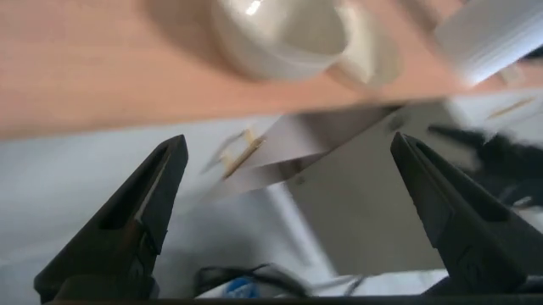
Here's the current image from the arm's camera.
Q: Which object has the greater depth, the bowl at pixel (x=284, y=34) or the spot at (x=308, y=195)?
A: The spot at (x=308, y=195).
Q: Not the pixel distance, the real one: how far is the bowl at pixel (x=284, y=34) from the spot at (x=407, y=213) (cm)?
A: 58.0 centimeters.
Q: Which is more close to camera, the spot at (x=287, y=229) or the spot at (x=282, y=83)?
A: The spot at (x=282, y=83).
Q: Which of the spot at (x=278, y=288) and the spot at (x=259, y=84) is at the greater distance from the camera?
A: The spot at (x=278, y=288).
Q: What depth does the camera see the spot at (x=407, y=213) at (cm)?
A: 69.6 centimeters.
Q: Distance of the spot at (x=234, y=219) from camera < 200 centimeters?
A: Yes.
